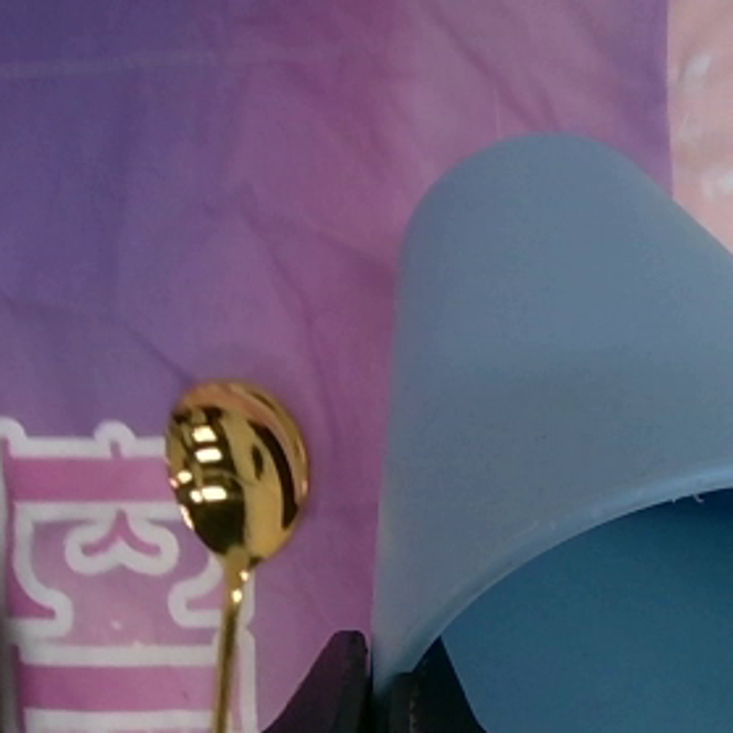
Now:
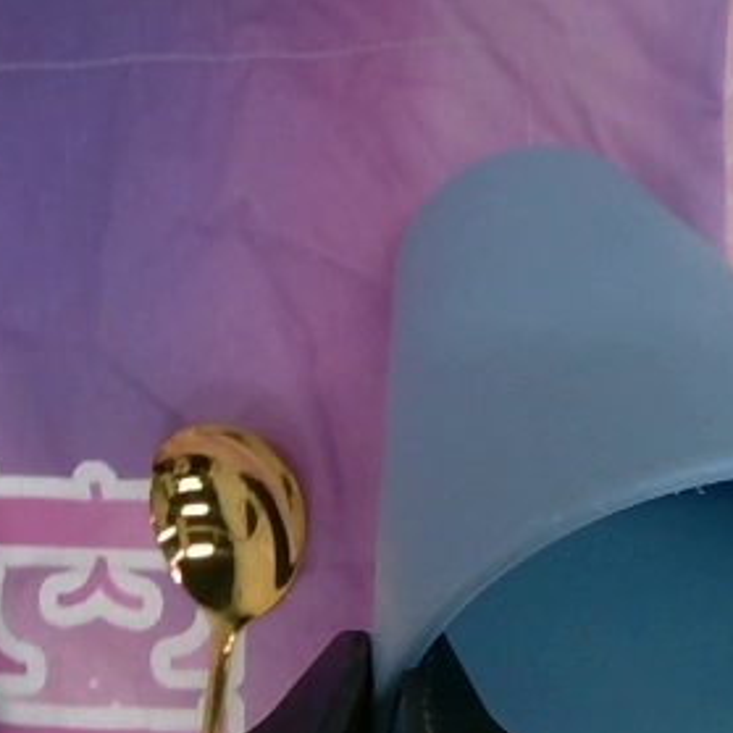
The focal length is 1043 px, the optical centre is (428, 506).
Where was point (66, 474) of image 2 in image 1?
[88, 434]
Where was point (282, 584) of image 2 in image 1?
[288, 525]
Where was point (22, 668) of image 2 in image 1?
[50, 613]
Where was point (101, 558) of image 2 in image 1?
[121, 510]
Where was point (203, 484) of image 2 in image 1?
[215, 434]
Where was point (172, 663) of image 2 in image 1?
[187, 604]
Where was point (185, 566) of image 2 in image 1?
[198, 511]
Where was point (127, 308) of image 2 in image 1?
[142, 283]
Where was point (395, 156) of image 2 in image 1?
[379, 141]
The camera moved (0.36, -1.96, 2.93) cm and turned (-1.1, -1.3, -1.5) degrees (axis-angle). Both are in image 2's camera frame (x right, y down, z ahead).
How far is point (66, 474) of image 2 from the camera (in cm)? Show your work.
Same point in image 1: (88, 434)
Lens distortion: small
With the camera's turn undone = (88, 434) rotated by (1.1, 1.3, 1.5) degrees = (116, 406)
Parallax in y = 406 − 474 = -68 px
Pixels from centre = 406 − 506 = -100 px
Depth = (focal length × move down − pixels from centre × move ahead) / parallax = (1043 × (-1.96) − (-100) × 2.93) / (-68) = (-2044.28 − (-293)) / (-68) = -1751.28 / (-68) = 25.8 cm
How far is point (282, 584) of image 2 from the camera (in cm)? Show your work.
Same point in image 1: (288, 525)
Lens distortion: small
With the camera's turn undone = (288, 525) rotated by (1.1, 1.3, 1.5) degrees = (312, 502)
Parallax in y = 502 − 584 = -82 px
Pixels from centre = 502 − 506 = -4 px
Depth = (focal length × move down − pixels from centre × move ahead) / parallax = (1043 × (-1.96) − (-4) × 2.93) / (-82) = (-2044.28 − (-11.72)) / (-82) = -2032.56 / (-82) = 24.8 cm
